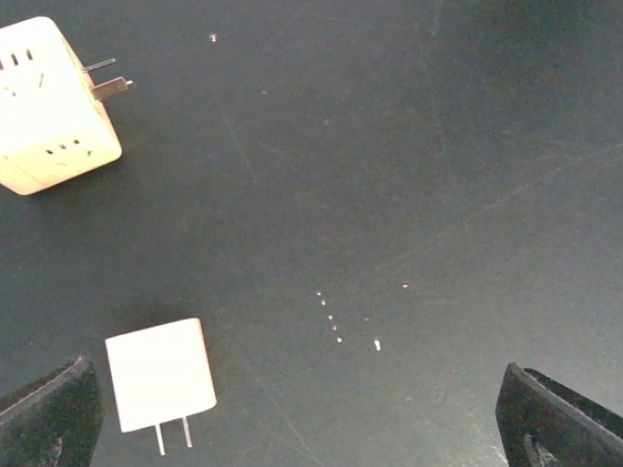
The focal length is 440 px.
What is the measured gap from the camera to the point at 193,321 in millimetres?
203

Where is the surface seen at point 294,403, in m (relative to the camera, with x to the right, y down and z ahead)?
(-0.009, 0.087, 0.220)

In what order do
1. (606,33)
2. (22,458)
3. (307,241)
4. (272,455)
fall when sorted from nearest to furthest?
1. (22,458)
2. (272,455)
3. (307,241)
4. (606,33)

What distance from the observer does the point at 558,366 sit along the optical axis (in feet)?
0.788

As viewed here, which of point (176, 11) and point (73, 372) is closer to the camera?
point (73, 372)

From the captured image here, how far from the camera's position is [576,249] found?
258 mm

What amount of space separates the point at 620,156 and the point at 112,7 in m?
0.327

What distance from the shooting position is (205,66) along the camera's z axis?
259 millimetres

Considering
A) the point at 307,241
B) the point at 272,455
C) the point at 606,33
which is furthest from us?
the point at 606,33

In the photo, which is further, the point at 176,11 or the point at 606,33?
the point at 606,33

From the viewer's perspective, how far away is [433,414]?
227 mm

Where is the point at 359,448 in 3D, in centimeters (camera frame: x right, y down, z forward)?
(2.4, 10.9, 21.9)

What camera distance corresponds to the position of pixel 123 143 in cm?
24.2

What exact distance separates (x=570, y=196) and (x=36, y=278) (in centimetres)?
30.6

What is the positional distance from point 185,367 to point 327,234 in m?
0.102

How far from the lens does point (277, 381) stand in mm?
222

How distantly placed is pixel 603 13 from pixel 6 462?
38.7 centimetres

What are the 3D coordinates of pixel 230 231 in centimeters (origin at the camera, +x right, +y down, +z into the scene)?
(-4.5, -0.1, 23.7)

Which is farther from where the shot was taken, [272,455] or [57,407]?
[272,455]

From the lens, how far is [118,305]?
0.728 feet

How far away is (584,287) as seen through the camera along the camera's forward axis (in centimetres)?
25.3

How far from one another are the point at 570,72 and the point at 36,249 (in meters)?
0.339

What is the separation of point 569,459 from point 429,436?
0.550 feet
